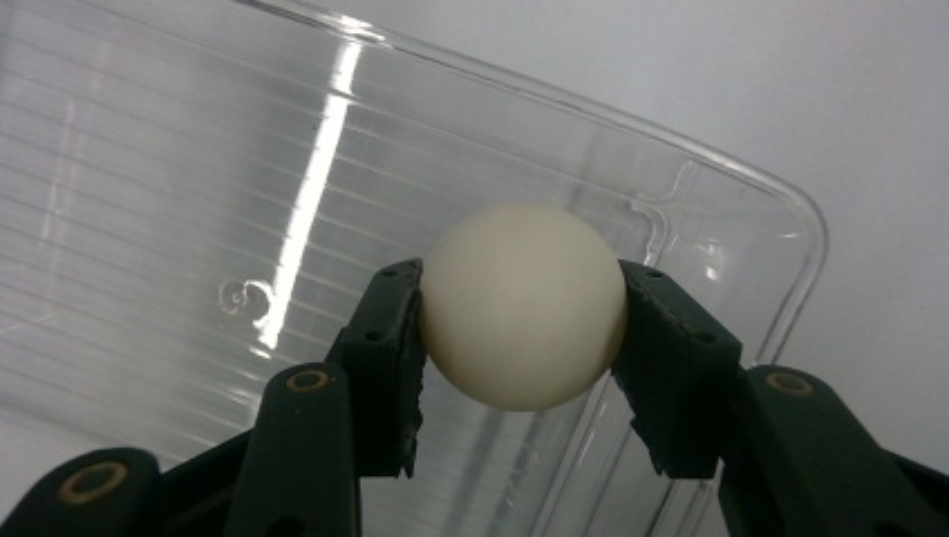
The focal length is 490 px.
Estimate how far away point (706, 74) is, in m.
0.156
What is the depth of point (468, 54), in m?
0.159
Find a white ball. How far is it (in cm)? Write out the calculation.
Location: (522, 276)
Edges: (421, 308), (625, 308)
Apparent size = 625 − 421 = 204 px
Real size ≈ 3.4 cm
Distance = focal length × real size ÷ apparent size = 490 × 3.4 ÷ 204 = 8.2 cm
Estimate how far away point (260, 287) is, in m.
0.175
